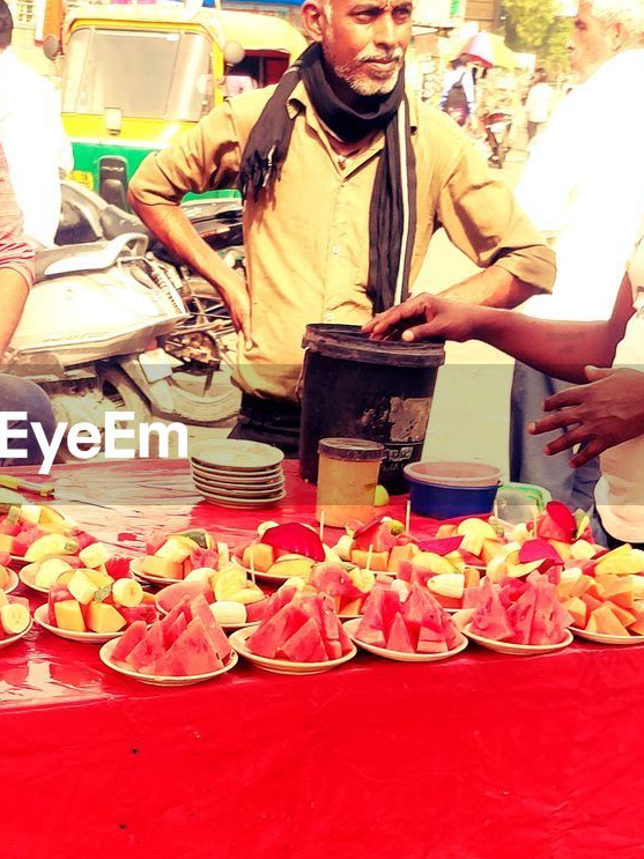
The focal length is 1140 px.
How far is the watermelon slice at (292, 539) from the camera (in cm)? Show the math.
Edge pixels: (260, 537), (324, 549)
Real span ≈ 13.0 cm
Span in the image = √((324 − 260)² + (549 − 537)²) = 65 px
Distance from the camera = focal length × real span / span in the image = 1140 × 13.0 / 65 = 228.0 cm
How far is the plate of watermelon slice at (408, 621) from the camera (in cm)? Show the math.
Edge pixels: (351, 636), (464, 636)
Real span ≈ 19.3 cm
Span in the image = 464 − 351 = 113 px
Distance from the camera = focal length × real span / span in the image = 1140 × 19.3 / 113 = 194.7 cm
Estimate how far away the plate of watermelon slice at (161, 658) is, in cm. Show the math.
Edge pixels: (104, 664), (214, 616)
Real span ≈ 19.0 cm
Span in the image = √((214 − 104)² + (664 − 616)²) = 120 px
Distance from the camera = focal length × real span / span in the image = 1140 × 19.0 / 120 = 180.5 cm
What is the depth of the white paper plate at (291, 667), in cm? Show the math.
Edge pixels: (229, 639), (353, 658)
Real span ≈ 20.2 cm
Span in the image = √((353 − 229)² + (658 − 639)²) = 125 px
Distance from the camera = focal length × real span / span in the image = 1140 × 20.2 / 125 = 184.2 cm
